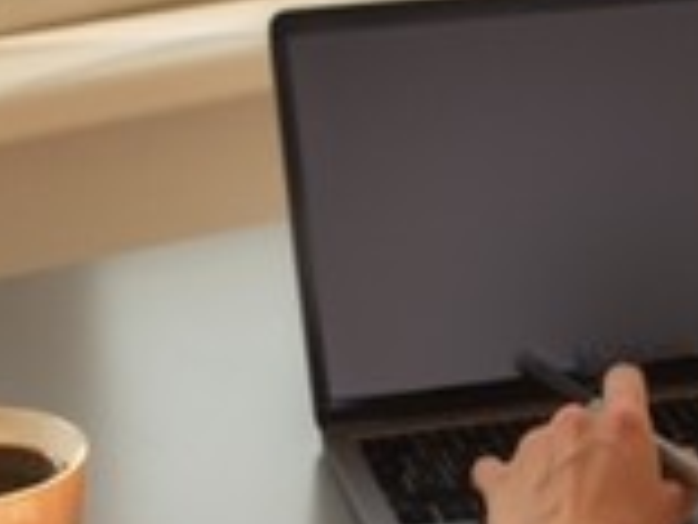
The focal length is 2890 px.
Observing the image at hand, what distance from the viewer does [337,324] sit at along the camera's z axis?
1.33 m

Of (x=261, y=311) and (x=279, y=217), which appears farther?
(x=279, y=217)

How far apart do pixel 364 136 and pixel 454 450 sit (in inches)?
6.1

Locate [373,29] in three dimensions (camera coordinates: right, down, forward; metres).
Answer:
(0.01, -0.11, 1.33)

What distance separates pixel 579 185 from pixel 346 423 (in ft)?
0.51

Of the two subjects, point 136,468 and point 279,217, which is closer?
point 136,468

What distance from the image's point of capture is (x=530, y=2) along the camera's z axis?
135 cm

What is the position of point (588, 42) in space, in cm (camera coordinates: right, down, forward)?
(11, -10, 136)

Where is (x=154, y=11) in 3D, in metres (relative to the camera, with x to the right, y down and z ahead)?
(-0.13, -0.17, 2.01)

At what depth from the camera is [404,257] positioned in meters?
1.33

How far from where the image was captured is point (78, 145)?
1.91 metres

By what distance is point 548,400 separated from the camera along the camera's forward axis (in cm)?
133

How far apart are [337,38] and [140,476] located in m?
0.22

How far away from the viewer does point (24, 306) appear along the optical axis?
150 centimetres

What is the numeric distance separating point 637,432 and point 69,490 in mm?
249

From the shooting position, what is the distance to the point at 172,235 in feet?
6.46

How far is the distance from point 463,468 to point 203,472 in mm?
116

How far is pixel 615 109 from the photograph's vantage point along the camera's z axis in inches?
53.5

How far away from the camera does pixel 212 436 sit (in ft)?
4.35

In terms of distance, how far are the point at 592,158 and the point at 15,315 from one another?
0.32 meters
